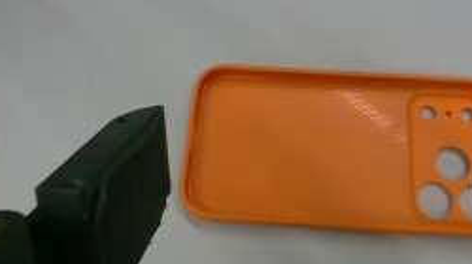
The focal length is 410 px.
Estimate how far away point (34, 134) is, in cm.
19.7
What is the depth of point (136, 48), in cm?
21.5
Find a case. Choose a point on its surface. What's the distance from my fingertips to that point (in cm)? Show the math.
Where the fingertips would meet: pixel (318, 127), depth ≈ 11.2 cm
Case: pixel (331, 151), depth ≈ 19.9 cm
Forward = object depth - fingertip depth = 19.9 - 11.2 = 8.7 cm
Right of the fingertips ≈ 1.3 cm
Down from the fingertips ≈ 1.7 cm
Straight-line distance = √(forward² + right² + down²) = √(8.7² + 1.3² + 1.7²) = 9.0 cm
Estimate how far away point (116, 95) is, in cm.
20.6
